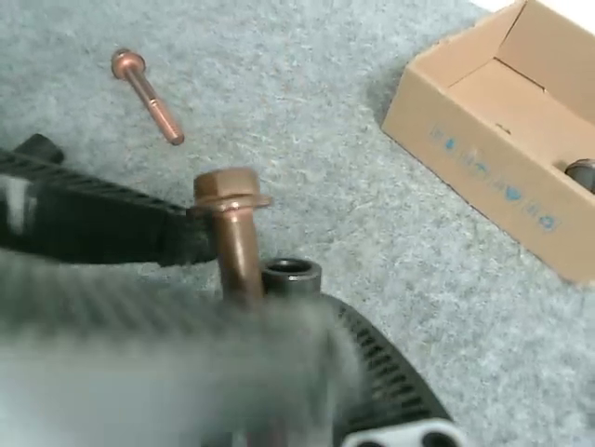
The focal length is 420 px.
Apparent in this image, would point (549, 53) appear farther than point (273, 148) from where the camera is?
Yes

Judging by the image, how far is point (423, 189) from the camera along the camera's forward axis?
0.258m

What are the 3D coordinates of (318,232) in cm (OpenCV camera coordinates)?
(0.5, 0.5, 22.6)

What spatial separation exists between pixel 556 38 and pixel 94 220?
0.340 meters

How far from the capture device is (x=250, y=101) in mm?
275

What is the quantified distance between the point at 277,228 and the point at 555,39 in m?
0.257

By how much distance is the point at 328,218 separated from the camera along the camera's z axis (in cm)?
23.3

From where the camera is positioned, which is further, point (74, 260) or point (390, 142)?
point (390, 142)

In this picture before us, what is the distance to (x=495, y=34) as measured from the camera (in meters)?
0.315

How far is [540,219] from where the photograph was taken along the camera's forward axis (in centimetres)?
22.8

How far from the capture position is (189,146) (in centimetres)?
24.5

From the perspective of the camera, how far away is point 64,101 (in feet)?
0.817

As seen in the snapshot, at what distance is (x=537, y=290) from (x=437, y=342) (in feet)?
0.235

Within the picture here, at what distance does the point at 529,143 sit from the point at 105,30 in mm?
306

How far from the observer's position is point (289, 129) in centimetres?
26.7

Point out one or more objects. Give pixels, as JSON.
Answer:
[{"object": "black sleeve", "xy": [290, 276]}]

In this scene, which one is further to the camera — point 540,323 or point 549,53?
point 549,53

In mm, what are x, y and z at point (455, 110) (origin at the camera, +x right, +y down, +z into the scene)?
(80, -62, 231)
